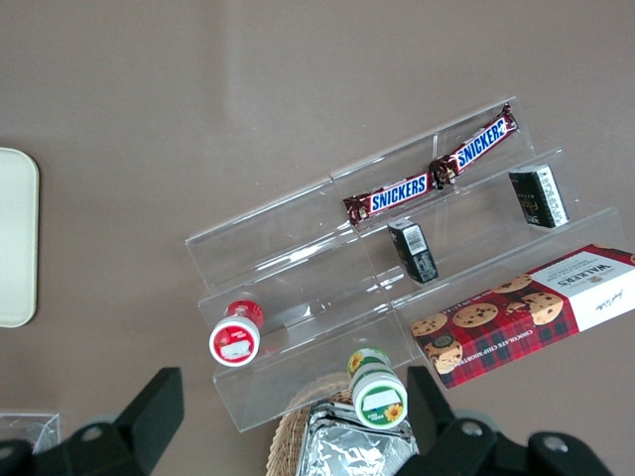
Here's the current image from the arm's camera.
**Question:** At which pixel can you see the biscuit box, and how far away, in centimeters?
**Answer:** (526, 313), 36.5 cm

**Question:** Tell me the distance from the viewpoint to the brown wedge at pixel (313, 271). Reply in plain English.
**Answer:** I'd need a view that shows the brown wedge, and this one doesn't.

